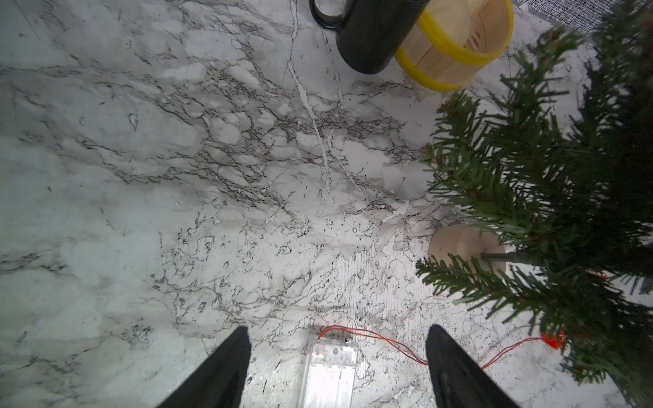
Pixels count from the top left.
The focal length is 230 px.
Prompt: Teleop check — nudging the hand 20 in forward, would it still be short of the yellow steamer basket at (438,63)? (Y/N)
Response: N

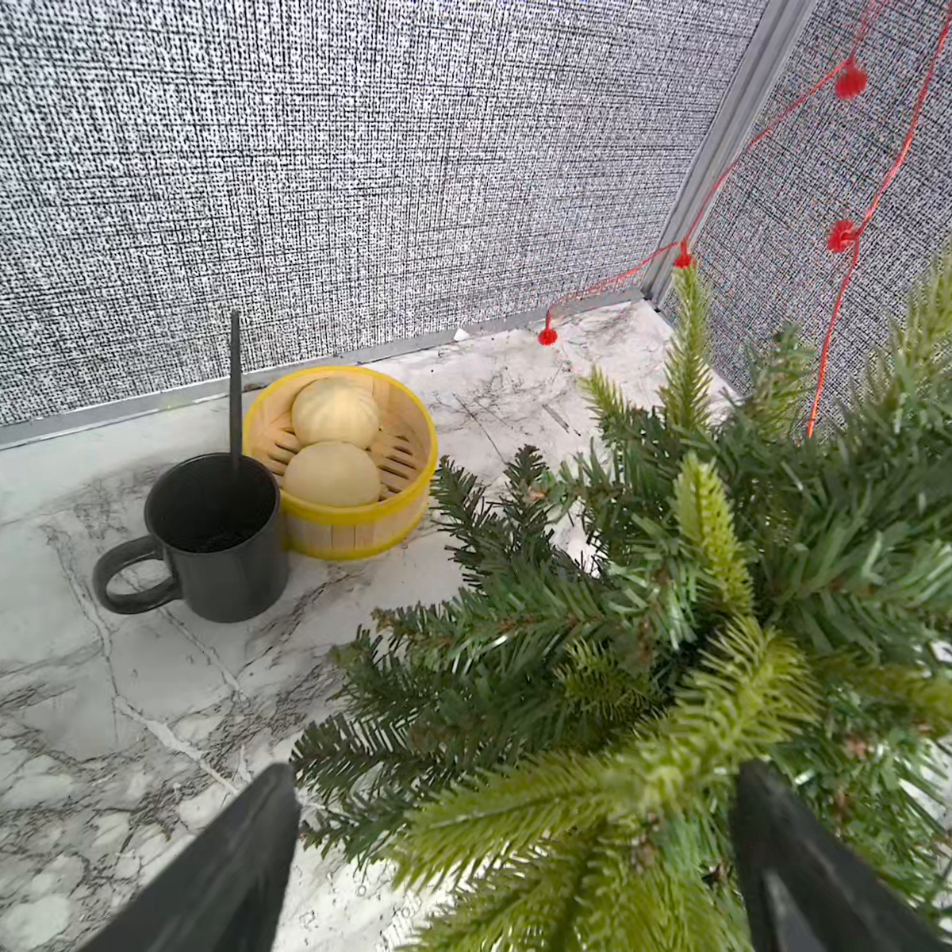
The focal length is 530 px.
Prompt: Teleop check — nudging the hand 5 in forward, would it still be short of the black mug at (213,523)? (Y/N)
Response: Y

